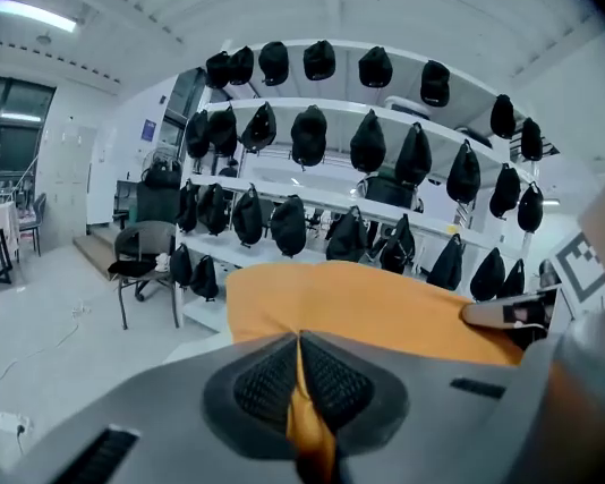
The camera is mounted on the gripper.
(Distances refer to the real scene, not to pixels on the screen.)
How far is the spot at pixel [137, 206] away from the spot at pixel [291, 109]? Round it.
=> The spot at pixel [137, 206] and the spot at pixel [291, 109] sit about 167 centimeters from each other.
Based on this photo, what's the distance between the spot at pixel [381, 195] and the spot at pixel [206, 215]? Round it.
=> The actual distance between the spot at pixel [381, 195] and the spot at pixel [206, 215] is close to 87 centimeters.
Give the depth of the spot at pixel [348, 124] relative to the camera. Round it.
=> Along the camera's viewing axis, the spot at pixel [348, 124] is 74 centimeters out.
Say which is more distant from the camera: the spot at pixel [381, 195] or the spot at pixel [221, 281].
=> Depth comparison of the spot at pixel [381, 195] and the spot at pixel [221, 281]: the farther is the spot at pixel [221, 281].
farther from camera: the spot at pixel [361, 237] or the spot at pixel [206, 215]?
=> Given the spot at pixel [361, 237] and the spot at pixel [206, 215], the farther one from the lens is the spot at pixel [206, 215].
